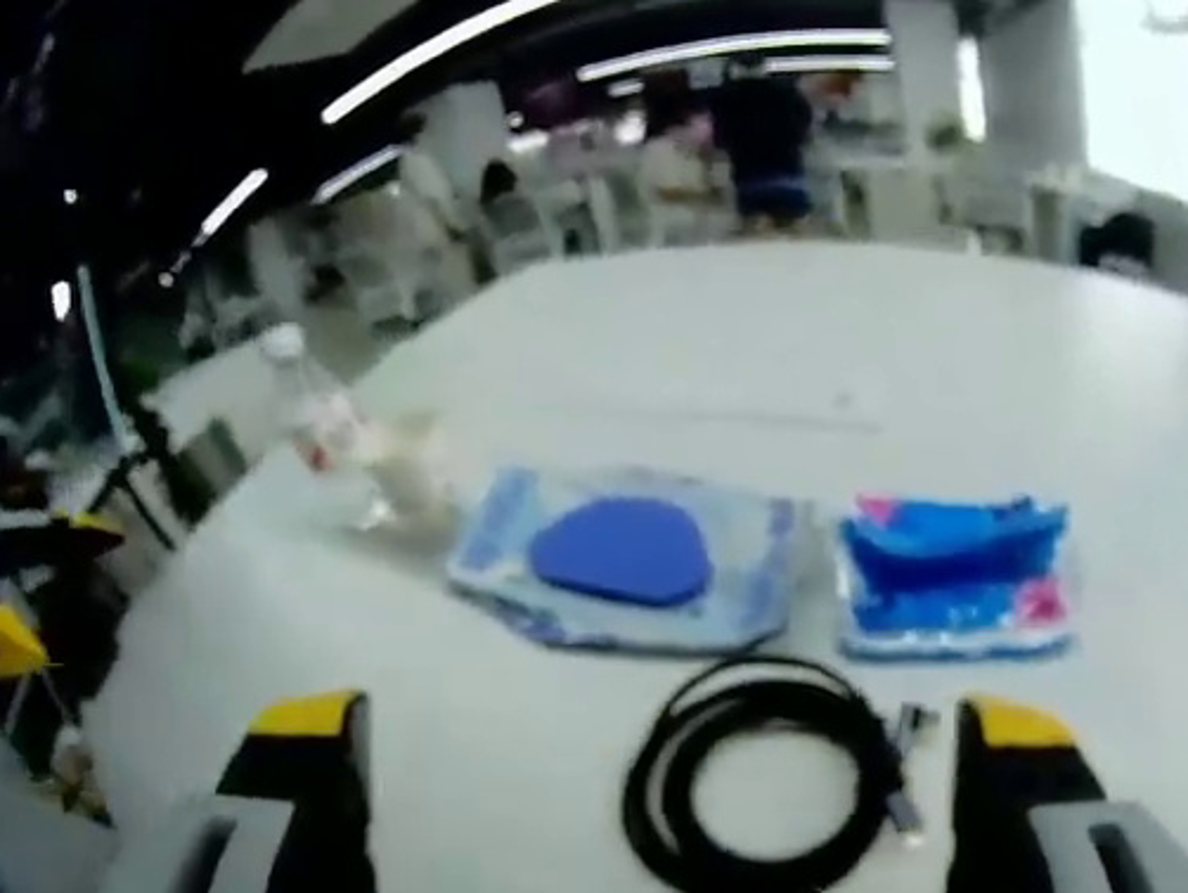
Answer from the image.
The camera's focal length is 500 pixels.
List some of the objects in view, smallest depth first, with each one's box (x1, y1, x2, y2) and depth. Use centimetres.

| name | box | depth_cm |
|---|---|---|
| blue and white packet | [833, 497, 1074, 661] | 22.7 |
| blue and white packet | [447, 467, 805, 654] | 27.4 |
| clear plastic bottle | [260, 325, 445, 528] | 29.6 |
| white chair | [601, 168, 667, 246] | 229.4 |
| white chair | [334, 239, 426, 327] | 253.2 |
| white chair | [480, 192, 563, 275] | 260.1 |

